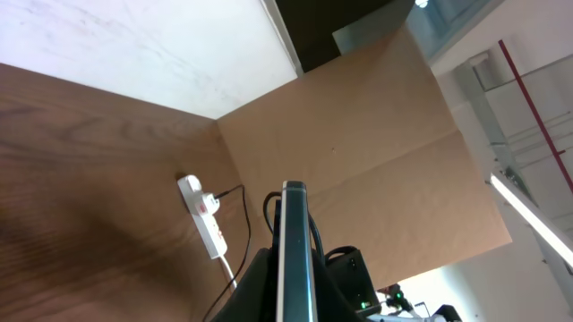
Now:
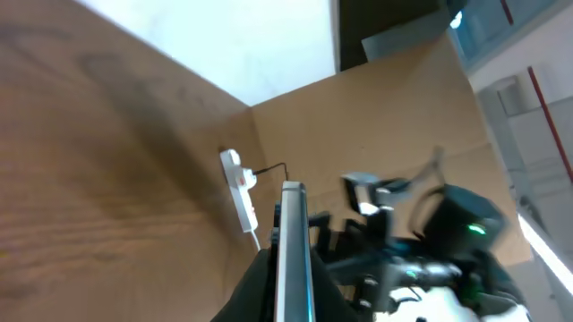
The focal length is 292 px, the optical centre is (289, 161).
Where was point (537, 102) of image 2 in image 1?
[511, 74]
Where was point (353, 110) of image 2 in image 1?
[319, 112]
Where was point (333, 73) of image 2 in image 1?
[295, 77]
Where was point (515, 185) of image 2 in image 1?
[498, 158]
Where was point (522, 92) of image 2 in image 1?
[495, 66]
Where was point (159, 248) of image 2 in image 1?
[100, 309]
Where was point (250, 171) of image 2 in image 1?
[210, 196]
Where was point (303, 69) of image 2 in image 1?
[261, 78]
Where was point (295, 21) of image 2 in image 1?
[234, 37]
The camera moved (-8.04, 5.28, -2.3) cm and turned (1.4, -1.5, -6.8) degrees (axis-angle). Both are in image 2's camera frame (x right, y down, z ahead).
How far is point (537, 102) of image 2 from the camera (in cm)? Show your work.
In image 1: (511, 74)
Lens distortion: small
Corrected for the turn = (511, 74) rotated by (-1.4, 1.5, 6.8) degrees = (530, 108)
Shift in x = 530 - 537 = -7 px, too small to triangulate
Estimated depth ≈ 246.8 cm
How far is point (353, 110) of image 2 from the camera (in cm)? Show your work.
In image 1: (319, 112)
Lens distortion: small
Corrected for the turn = (319, 112) rotated by (-1.4, 1.5, 6.8) degrees = (332, 123)
Shift in x = 332 - 353 = -21 px
Pixels from centre = 332 - 289 = 43 px
Depth = (focal length · move right - pixels from centre · move ahead) / shift = (292 · (-8.04) - 43 · (-2.3)) / (-21) = (-2347.68 - (-98.9)) / (-21) = -2248.78 / (-21) = 107.1 cm
